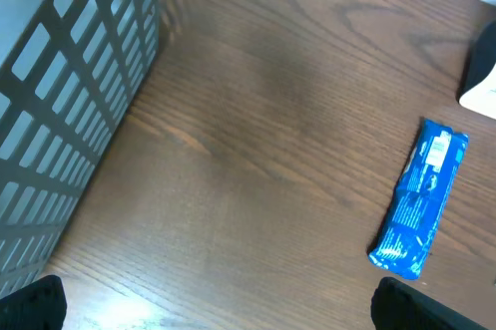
how far is the blue Oreo cookie pack off the gripper centerline, left or right?
(1) left: 9 in (2) right: 9 in
2
What is the projected distance from the fingertips to the blue Oreo cookie pack along the approach direction?
(1) 2 in (2) 10 in (3) 5 in (4) 3 in
2
